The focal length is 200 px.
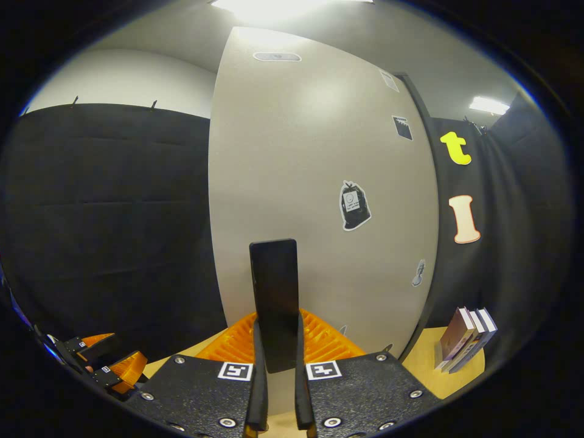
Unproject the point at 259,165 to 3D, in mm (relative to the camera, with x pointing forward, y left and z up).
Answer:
(143, 25, 47)

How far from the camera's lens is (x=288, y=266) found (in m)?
0.12

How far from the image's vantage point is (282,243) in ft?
0.38

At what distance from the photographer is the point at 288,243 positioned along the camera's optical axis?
11.5 centimetres

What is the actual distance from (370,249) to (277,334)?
108mm

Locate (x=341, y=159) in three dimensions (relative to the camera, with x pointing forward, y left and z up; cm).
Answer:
(15.1, -4.2, 5.6)

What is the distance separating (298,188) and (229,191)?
2.10 inches

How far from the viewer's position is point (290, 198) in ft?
0.47

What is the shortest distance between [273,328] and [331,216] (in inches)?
4.12

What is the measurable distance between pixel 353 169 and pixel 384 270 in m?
0.11

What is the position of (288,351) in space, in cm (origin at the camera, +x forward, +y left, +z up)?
(11.6, 0.0, -11.5)

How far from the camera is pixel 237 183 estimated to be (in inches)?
5.54

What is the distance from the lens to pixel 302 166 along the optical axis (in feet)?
0.48

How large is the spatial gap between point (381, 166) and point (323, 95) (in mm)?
96

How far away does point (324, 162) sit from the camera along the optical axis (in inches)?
5.87

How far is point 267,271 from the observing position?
11.5cm

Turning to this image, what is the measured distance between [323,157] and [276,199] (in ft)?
0.18

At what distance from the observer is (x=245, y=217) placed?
0.14 m
